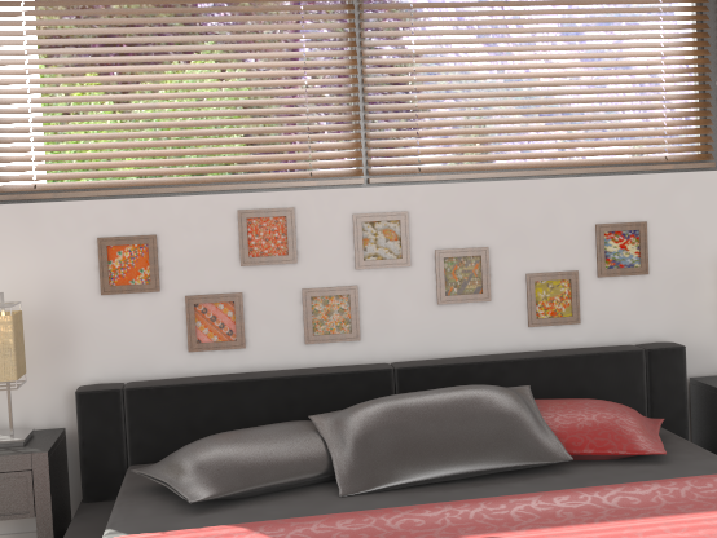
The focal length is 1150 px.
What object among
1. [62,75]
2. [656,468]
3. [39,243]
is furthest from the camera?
[62,75]

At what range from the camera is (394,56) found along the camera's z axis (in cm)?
447

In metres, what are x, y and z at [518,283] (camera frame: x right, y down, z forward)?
(0.59, 0.06, 4.22)

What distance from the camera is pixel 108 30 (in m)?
4.28

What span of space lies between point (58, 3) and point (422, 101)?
1397 millimetres

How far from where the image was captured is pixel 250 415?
13.0 feet

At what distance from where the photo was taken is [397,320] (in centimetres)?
418

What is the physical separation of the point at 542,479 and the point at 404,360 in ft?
3.17

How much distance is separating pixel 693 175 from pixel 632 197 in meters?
0.25

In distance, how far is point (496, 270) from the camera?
4.21 meters

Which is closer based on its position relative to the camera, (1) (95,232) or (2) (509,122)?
(1) (95,232)

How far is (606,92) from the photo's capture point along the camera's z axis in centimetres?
450

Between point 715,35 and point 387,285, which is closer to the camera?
point 387,285

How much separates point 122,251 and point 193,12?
0.95 m

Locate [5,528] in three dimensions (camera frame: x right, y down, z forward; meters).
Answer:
(-1.22, 0.90, 4.06)

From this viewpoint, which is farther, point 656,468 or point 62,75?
point 62,75

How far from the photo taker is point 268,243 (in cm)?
411

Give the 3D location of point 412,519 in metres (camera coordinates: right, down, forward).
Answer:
(0.14, 0.63, 2.90)

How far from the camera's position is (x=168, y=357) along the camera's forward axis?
409 cm

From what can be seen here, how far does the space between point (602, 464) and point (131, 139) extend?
2131mm

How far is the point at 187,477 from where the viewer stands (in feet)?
11.0

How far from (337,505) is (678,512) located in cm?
94

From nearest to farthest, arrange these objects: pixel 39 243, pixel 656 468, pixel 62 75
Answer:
pixel 656 468, pixel 39 243, pixel 62 75
